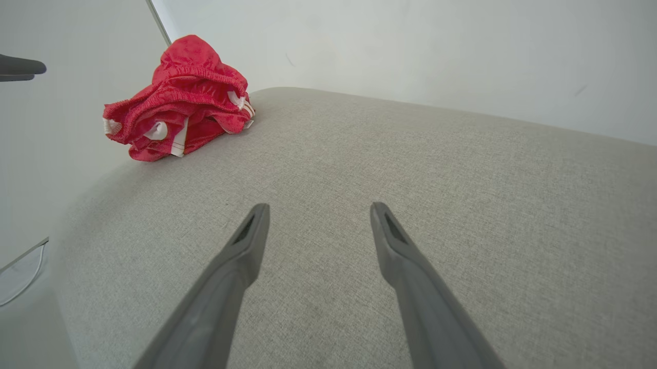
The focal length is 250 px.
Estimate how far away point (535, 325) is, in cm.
13.0
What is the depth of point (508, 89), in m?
0.383
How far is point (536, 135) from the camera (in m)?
0.260
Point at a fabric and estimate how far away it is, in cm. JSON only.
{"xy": [192, 106], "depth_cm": 31.2}
